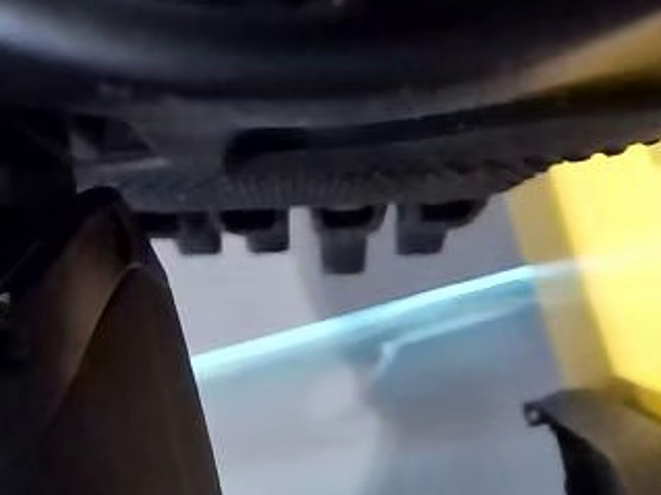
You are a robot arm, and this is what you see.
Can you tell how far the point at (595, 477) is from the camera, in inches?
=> 6.4 inches.
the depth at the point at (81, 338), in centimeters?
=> 6.3 centimeters.
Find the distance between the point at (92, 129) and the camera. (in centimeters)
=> 7.0 centimeters.
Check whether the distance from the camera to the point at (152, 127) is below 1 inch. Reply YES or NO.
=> NO.
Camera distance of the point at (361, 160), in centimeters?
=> 8.0 centimeters.
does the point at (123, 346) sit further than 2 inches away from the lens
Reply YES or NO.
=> YES.
